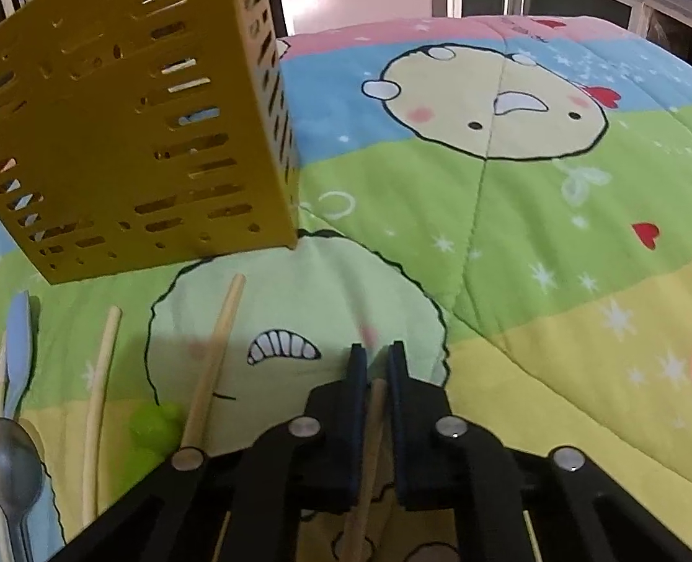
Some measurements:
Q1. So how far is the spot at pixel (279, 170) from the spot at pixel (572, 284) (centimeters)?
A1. ~12.0 cm

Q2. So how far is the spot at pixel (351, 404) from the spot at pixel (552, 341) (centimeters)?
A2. ~7.4 cm

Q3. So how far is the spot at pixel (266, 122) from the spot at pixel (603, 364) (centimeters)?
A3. ~14.5 cm

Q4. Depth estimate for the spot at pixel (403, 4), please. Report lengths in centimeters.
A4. Roughly 101.2 cm from the viewpoint.

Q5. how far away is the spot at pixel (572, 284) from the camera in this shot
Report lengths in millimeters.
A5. About 127 mm.

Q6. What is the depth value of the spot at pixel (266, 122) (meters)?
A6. I'd say 0.124 m.

